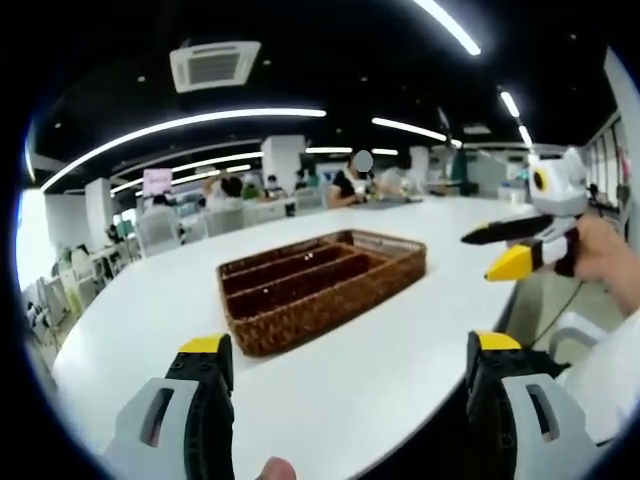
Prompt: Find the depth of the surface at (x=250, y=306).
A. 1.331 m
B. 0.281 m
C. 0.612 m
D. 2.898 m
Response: B

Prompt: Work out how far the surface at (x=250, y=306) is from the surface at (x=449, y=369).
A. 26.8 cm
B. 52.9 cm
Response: A

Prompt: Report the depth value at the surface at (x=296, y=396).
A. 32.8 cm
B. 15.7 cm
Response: B

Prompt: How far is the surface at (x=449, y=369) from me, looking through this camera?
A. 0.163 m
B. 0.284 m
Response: A

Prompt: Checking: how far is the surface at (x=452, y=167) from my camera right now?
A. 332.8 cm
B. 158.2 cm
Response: B

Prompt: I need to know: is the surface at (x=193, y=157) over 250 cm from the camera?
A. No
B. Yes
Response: B

